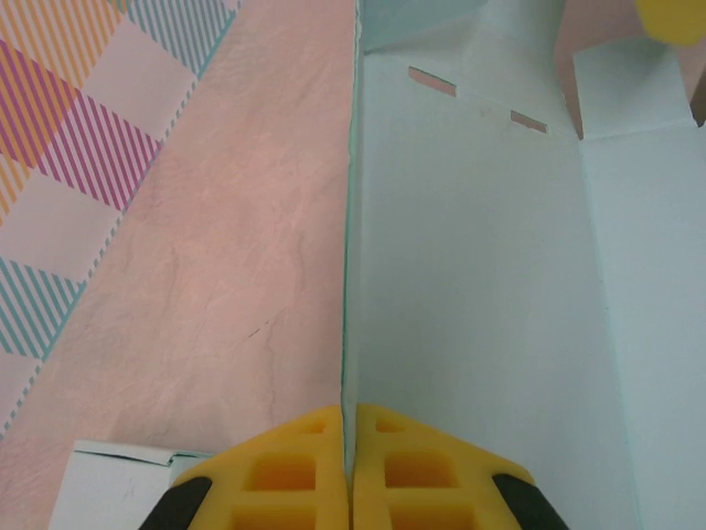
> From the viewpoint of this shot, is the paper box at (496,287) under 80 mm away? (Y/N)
N
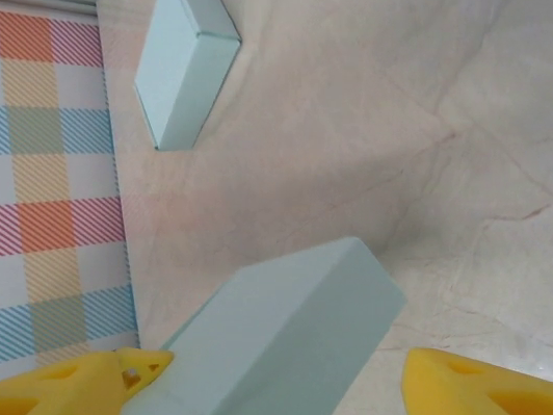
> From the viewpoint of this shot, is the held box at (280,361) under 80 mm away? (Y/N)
N
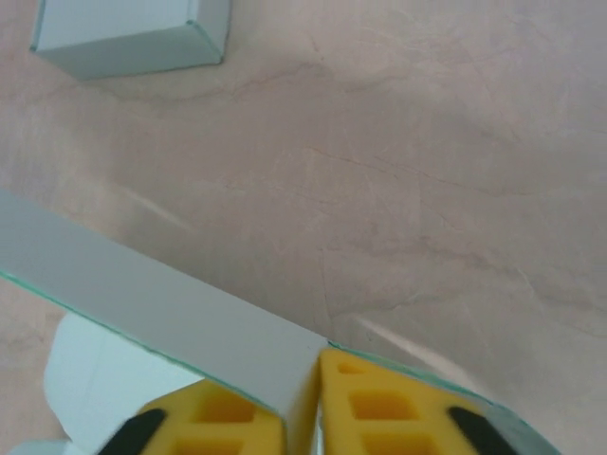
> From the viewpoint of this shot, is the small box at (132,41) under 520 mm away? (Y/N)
Y
